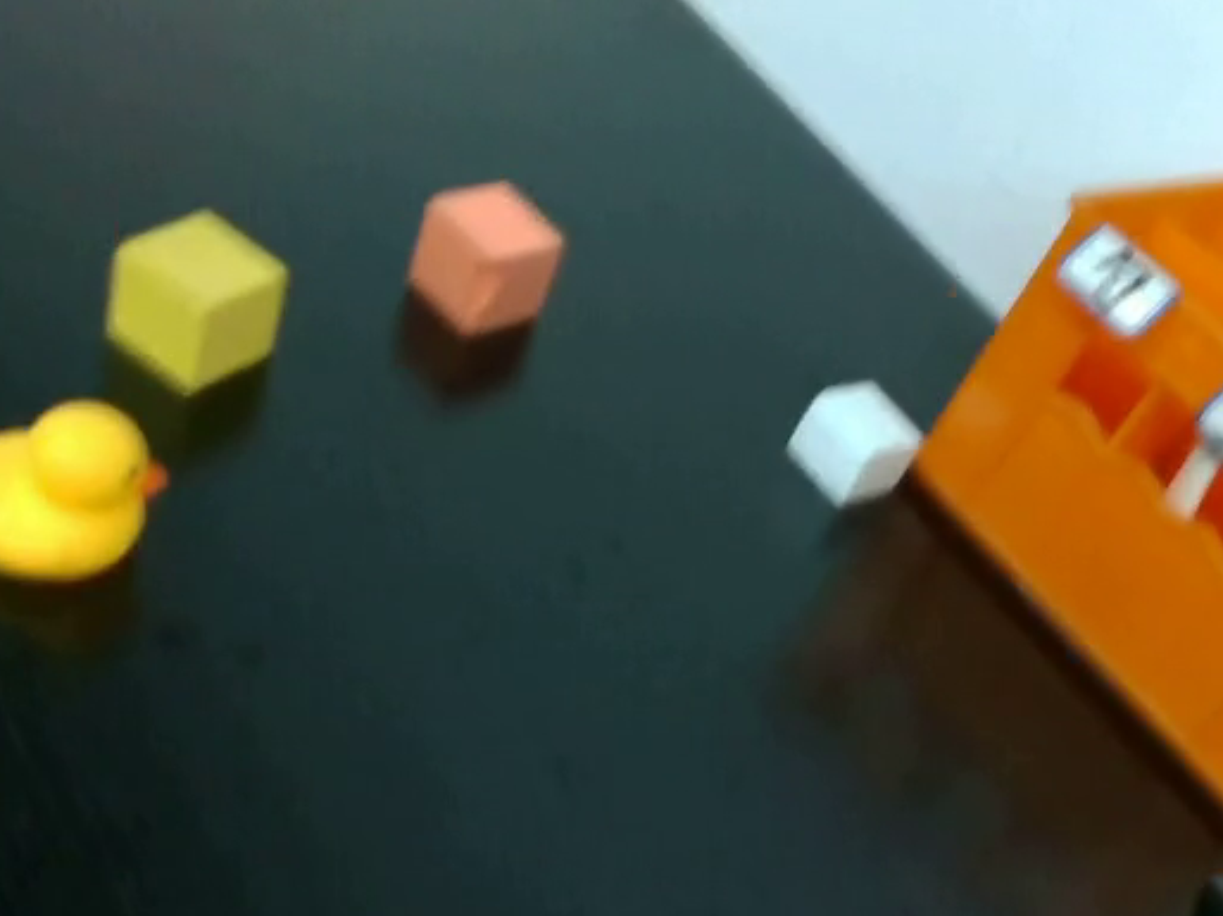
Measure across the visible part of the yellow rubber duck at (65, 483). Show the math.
Actual span: about 4.6 cm
Edge pixels: (65, 405), (65, 579)
Span in the image = 579 - 405 = 174 px
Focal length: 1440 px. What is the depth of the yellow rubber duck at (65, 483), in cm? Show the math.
Depth = focal length * actual span / span in the image = 1440 * 4.6 / 174 = 38.1 cm
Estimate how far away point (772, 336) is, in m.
0.605
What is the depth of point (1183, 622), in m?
0.525
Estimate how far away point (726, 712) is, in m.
0.458
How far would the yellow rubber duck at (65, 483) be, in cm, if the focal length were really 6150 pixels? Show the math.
Depth = focal length * actual span / span in the image = 6150 * 4.6 / 174 = 162.6 cm
